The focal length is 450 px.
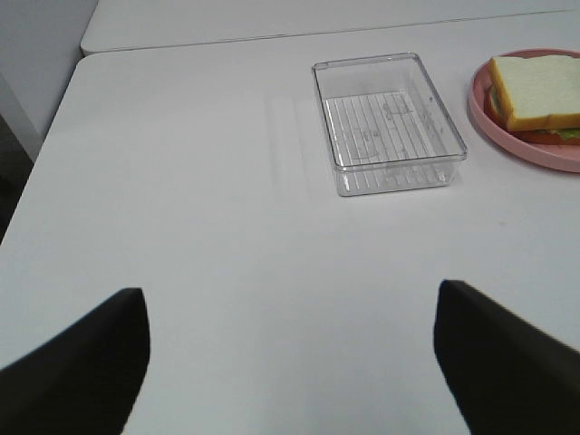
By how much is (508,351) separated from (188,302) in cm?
34.7

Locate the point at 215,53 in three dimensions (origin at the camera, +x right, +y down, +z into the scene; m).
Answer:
(-0.110, -0.218, 0.675)

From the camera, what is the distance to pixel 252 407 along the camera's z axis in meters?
0.339

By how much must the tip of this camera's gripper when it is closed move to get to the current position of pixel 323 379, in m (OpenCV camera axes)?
(0.027, 0.110, 0.230)

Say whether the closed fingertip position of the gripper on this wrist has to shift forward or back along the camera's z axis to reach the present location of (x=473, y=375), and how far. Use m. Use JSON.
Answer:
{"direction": "back", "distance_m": 0.020}

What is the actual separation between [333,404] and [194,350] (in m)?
0.120

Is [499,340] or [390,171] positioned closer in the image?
[499,340]

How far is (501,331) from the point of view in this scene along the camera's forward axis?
0.295 ft

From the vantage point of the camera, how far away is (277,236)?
445 mm

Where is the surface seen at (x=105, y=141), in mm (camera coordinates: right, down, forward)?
(-224, -68, 550)

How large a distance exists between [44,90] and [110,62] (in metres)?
0.113

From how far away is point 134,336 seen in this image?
0.109 m

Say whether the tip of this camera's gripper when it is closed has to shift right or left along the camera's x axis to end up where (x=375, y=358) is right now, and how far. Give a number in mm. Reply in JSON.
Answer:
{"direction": "right", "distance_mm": 70}

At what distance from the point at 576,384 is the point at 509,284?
0.363 metres

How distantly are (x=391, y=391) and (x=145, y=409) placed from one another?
18.7 centimetres

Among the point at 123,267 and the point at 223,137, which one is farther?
the point at 223,137

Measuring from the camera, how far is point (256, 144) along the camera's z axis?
0.536m

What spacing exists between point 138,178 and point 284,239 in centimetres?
18.8

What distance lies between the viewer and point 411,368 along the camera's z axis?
353mm

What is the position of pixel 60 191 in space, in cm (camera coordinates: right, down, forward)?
(-25.2, -0.7, 49.7)

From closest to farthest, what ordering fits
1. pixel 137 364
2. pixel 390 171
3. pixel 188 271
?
pixel 137 364, pixel 188 271, pixel 390 171

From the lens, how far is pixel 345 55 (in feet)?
2.149

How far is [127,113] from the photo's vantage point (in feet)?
1.920

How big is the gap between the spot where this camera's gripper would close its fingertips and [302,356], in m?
0.262

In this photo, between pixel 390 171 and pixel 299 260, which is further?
pixel 390 171

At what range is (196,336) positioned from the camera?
379 millimetres

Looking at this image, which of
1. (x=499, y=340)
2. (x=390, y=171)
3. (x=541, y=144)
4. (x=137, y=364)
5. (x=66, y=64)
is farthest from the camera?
(x=66, y=64)
